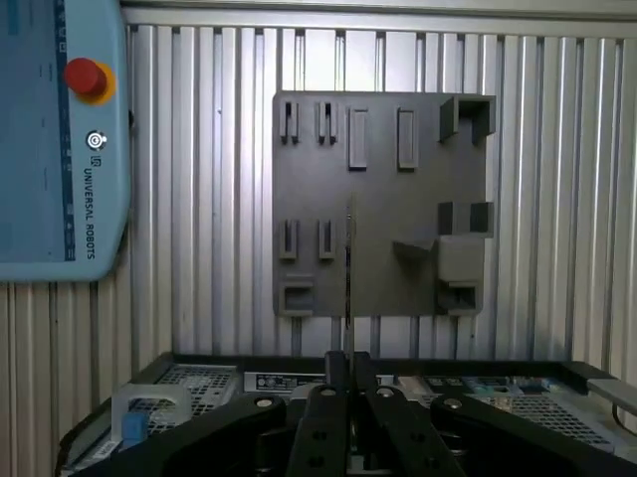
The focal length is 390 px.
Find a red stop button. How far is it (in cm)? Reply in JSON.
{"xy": [85, 77], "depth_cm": 32.0}
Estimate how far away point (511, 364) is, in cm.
37.8
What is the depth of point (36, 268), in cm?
34.6
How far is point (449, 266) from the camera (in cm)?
24.5
